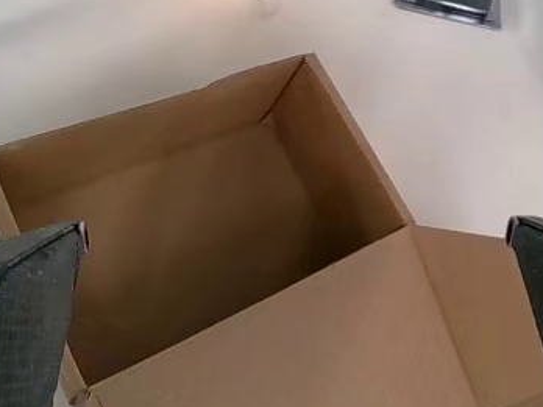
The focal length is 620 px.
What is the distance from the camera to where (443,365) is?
10.14 inches

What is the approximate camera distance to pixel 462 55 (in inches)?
17.48

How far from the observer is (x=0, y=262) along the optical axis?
0.075 meters

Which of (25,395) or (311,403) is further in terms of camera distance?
(311,403)

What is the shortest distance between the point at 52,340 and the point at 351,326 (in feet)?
0.551

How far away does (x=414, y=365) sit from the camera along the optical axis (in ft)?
0.824

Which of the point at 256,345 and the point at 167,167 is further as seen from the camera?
the point at 167,167

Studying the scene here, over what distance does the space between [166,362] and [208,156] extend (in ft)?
0.428

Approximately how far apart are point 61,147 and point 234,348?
109mm

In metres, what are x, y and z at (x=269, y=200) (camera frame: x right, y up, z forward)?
(-0.001, 0.002, 0.311)

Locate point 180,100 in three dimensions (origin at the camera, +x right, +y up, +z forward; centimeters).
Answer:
(-4.0, 4.5, 26.8)

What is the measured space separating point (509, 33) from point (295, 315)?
0.342 meters

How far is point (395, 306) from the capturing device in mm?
251

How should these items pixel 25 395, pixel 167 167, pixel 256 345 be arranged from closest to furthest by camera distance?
pixel 25 395
pixel 256 345
pixel 167 167

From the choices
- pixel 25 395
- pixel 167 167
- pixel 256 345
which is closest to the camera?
pixel 25 395

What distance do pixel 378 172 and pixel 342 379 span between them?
8.8 centimetres

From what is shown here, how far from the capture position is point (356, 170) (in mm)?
276

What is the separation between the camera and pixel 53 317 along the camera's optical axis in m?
0.089

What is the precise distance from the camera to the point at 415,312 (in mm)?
254

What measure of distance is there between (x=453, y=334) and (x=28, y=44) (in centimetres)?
31.9

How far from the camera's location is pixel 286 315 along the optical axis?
230 millimetres

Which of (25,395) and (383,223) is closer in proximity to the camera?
(25,395)

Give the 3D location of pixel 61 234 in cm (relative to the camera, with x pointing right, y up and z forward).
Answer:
(-3.2, -0.5, 9.4)
